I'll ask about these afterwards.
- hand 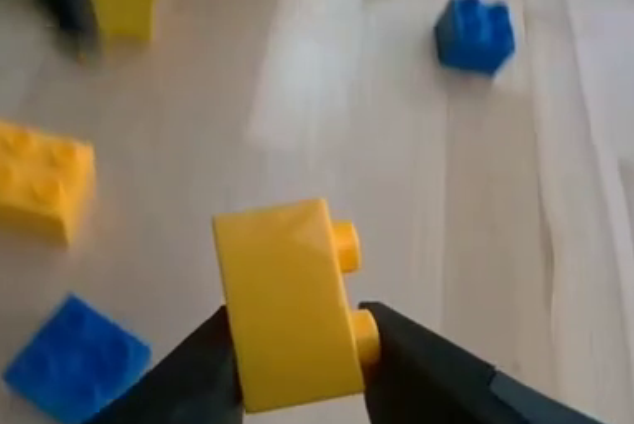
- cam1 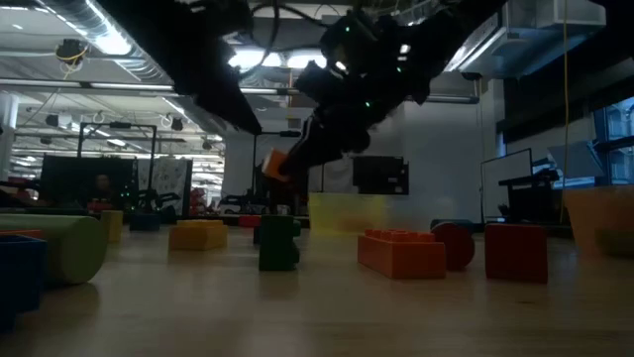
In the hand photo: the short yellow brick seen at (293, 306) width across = 1.9 cm
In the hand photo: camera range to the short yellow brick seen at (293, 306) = 8.6 cm
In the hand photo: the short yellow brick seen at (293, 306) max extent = 3.2 cm
